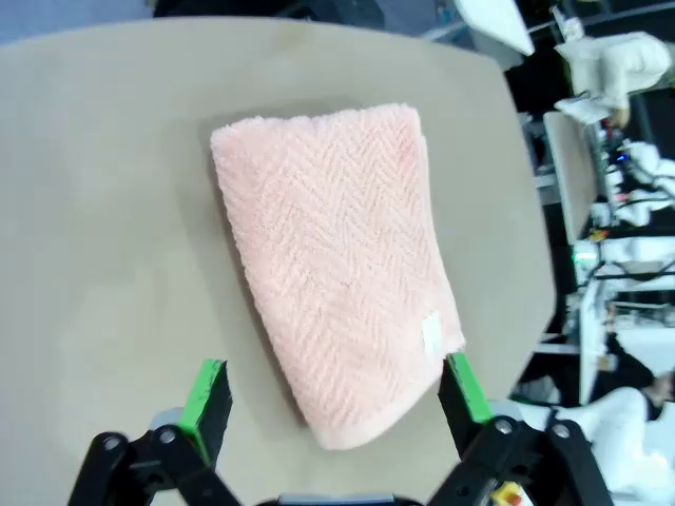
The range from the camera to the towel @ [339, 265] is 0.272m.
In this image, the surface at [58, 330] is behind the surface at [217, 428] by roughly 0.069m.
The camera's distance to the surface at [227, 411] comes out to 0.126m.
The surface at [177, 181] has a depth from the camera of 0.244m.
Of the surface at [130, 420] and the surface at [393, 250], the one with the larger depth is the surface at [393, 250].
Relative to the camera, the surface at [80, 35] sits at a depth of 0.191m.
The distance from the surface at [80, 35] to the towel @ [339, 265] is 0.255m.
